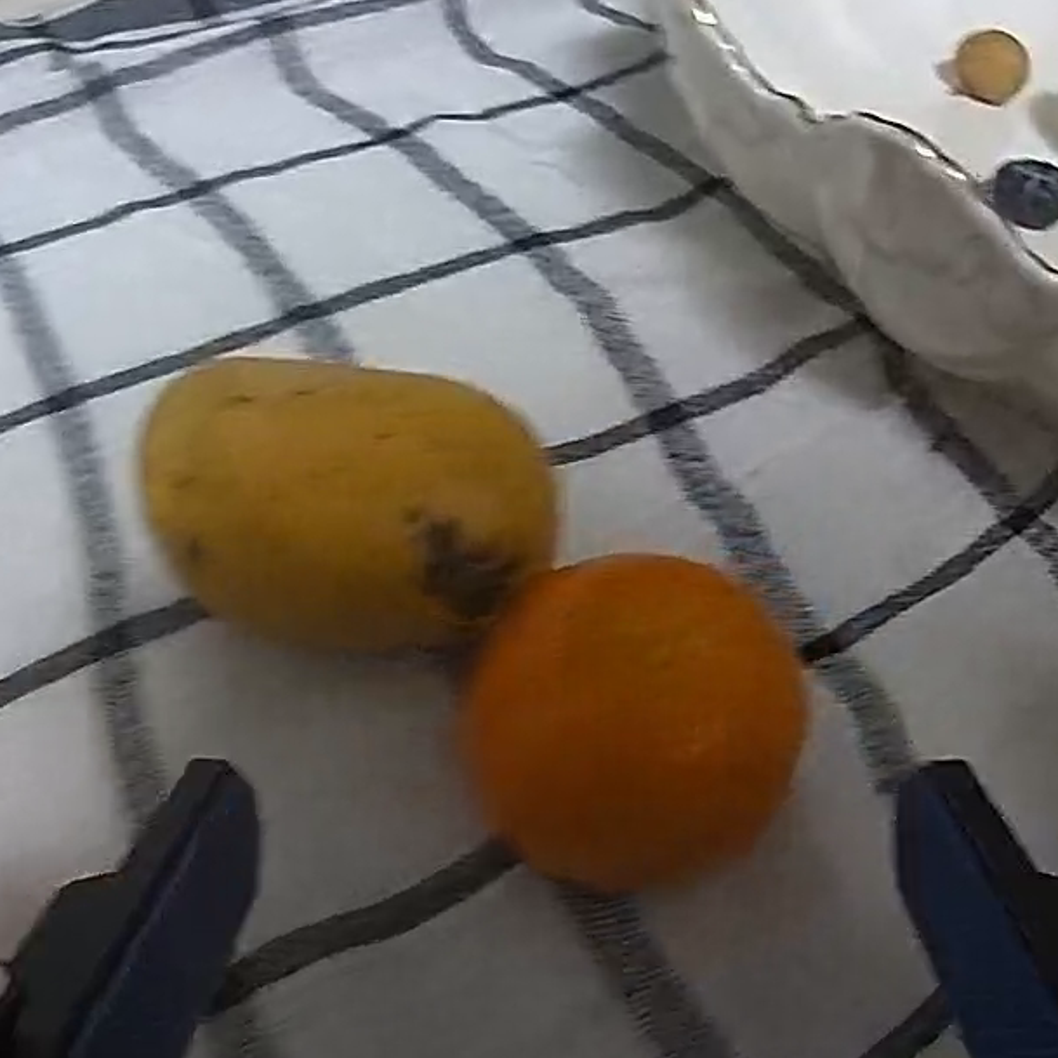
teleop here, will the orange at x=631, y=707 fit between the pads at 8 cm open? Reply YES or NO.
YES.
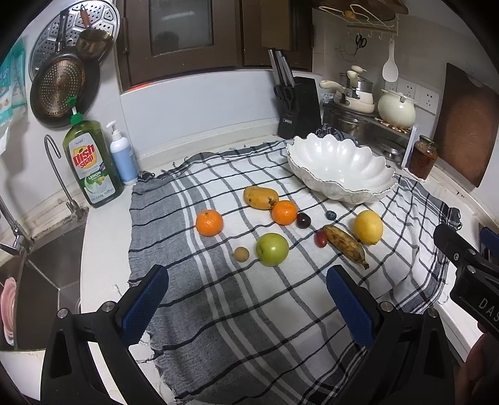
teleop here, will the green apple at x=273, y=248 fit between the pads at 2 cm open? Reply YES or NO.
NO.
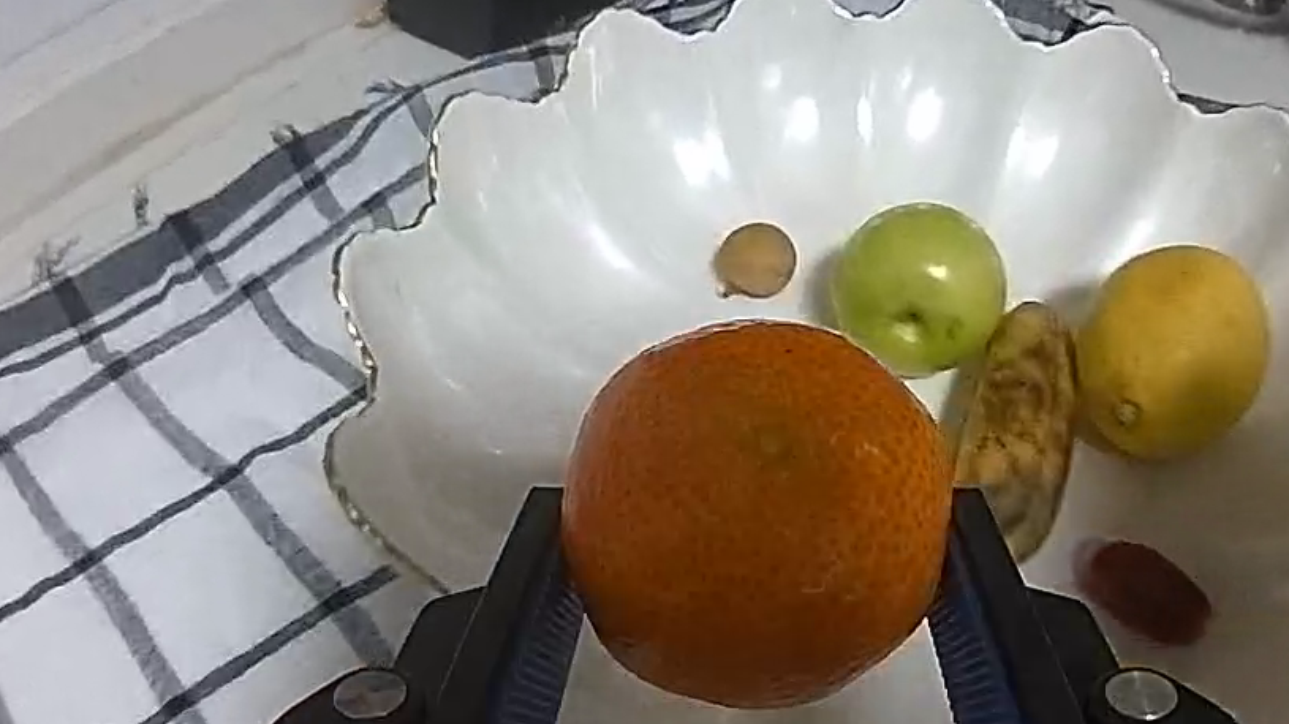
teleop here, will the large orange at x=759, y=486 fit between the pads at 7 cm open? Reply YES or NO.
YES.
